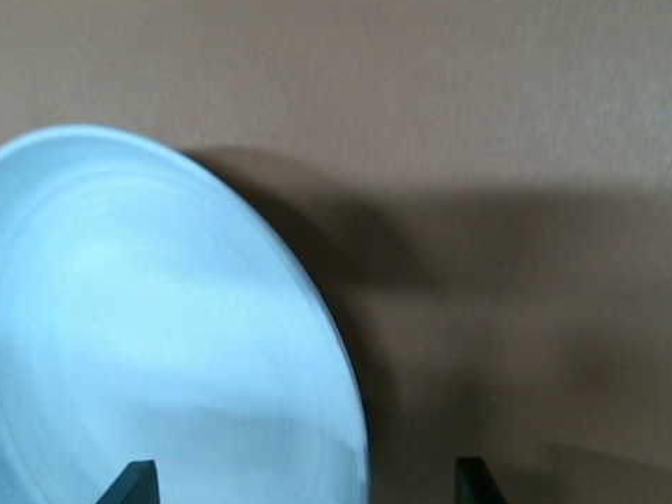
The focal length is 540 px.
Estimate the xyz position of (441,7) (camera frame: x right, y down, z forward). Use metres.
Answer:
(0.030, -0.070, 0.158)

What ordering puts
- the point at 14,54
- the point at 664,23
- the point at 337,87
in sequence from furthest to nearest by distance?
the point at 14,54
the point at 337,87
the point at 664,23

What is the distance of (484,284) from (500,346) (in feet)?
0.063

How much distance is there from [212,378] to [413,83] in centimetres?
12.3

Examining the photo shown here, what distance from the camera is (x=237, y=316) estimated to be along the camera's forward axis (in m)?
0.189

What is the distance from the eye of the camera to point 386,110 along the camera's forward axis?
16.7cm

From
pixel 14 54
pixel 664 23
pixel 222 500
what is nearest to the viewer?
pixel 664 23

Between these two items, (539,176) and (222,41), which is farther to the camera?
(222,41)

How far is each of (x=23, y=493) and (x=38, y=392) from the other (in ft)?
0.150

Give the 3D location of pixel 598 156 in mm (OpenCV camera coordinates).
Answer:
(71, -26, 146)

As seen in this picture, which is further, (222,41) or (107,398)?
(107,398)

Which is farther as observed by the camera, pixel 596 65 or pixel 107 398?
pixel 107 398

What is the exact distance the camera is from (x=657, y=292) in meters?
0.143

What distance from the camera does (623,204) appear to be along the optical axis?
0.473 ft

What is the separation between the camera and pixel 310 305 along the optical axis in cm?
16.7

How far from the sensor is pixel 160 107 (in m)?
0.199

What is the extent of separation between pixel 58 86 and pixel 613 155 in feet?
0.661

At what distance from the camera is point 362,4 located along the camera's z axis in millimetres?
167

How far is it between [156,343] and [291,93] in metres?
0.105

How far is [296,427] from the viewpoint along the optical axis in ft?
0.605

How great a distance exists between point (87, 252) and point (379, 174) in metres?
0.119

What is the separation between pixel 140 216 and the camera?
0.641 ft

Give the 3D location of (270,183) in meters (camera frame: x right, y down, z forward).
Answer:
(-0.022, -0.023, 0.185)
